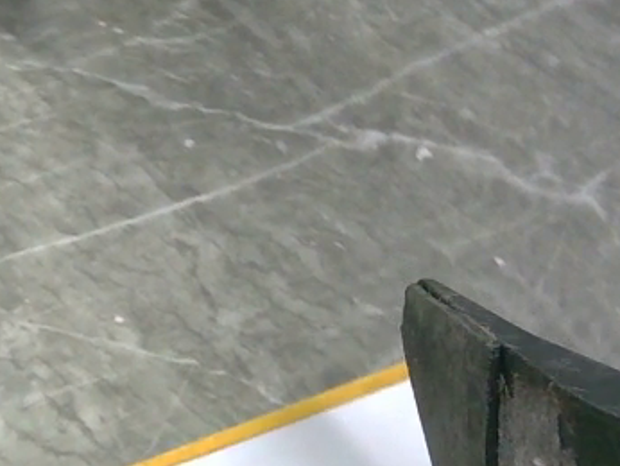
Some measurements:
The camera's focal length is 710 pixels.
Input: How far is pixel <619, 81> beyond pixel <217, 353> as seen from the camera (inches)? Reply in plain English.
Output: 4.7 inches.
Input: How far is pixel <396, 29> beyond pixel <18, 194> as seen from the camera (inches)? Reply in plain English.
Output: 3.7 inches.
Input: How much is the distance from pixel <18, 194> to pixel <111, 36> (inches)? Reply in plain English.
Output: Straight line: 4.4 inches.
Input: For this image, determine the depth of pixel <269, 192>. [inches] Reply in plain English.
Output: Around 15.8 inches.
